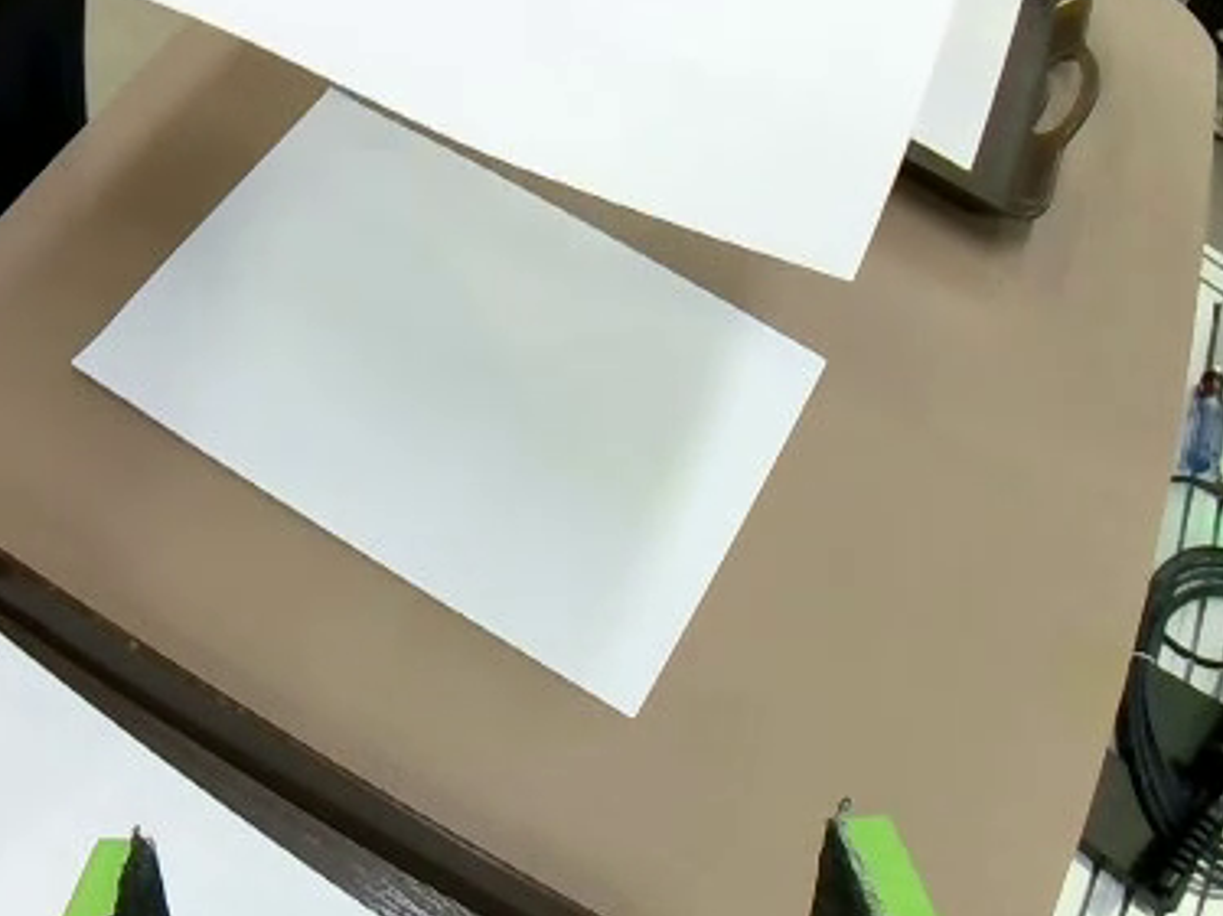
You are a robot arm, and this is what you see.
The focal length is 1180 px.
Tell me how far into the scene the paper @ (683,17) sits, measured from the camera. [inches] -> 14.6 inches.
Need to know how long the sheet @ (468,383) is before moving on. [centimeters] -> 29.4 centimeters.
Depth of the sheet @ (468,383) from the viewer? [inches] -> 21.1 inches.
